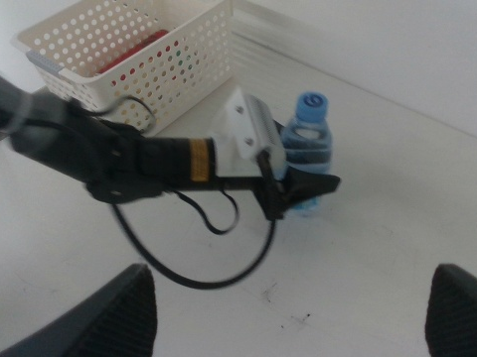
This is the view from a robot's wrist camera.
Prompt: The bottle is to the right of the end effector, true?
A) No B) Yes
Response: B)

